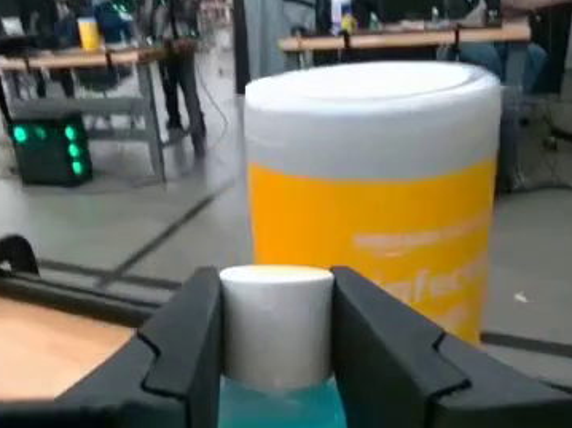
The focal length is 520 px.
Q: Does the surface at [29, 218] lie farther from the camera than the white cap at pixel [274, 366]?
a) No
b) Yes
A: b
Q: From the camera's point of view, is the surface at [305, 226] or the surface at [534, 204] farther away?
a) the surface at [305, 226]
b) the surface at [534, 204]
A: b
Q: What's the distance from my viewpoint to the surface at [45, 19]?
a) 11.5 ft
b) 19.0 ft
A: a
Q: Work out how far the surface at [8, 221] is from the camera's viewpoint.
a) 18.6 ft
b) 36.8 ft
c) 9.4 ft
d) 72.9 ft
A: c
Q: Give me the range from the camera to the surface at [187, 250].
a) 8.1 ft
b) 5.8 ft
A: a
Q: how about the surface at [381, 209], is it farther than 0.5 ft from the camera
a) No
b) Yes
A: b
Q: distance the surface at [381, 209] and the white cap at pixel [274, 366]
a) 0.6 ft
b) 1.0 ft
c) 0.4 ft
d) 1.7 ft
A: c
